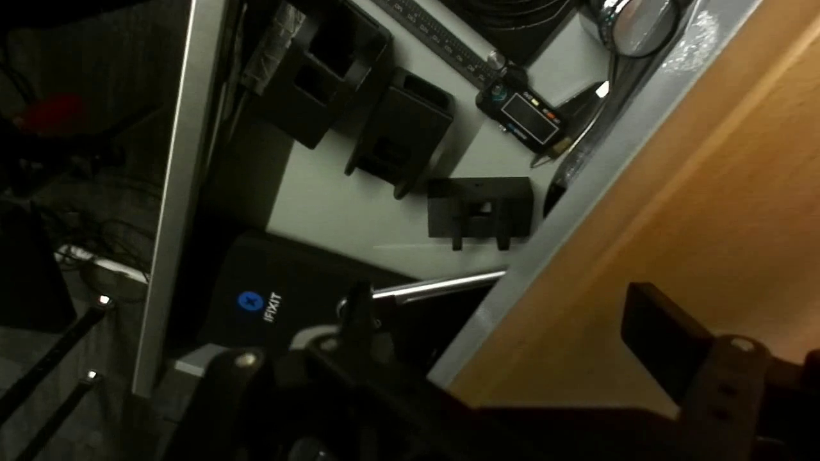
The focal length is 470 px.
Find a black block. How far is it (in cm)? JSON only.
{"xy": [411, 116], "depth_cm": 29.1}
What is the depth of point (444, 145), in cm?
34.8
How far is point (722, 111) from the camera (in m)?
0.18
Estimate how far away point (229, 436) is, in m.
0.08
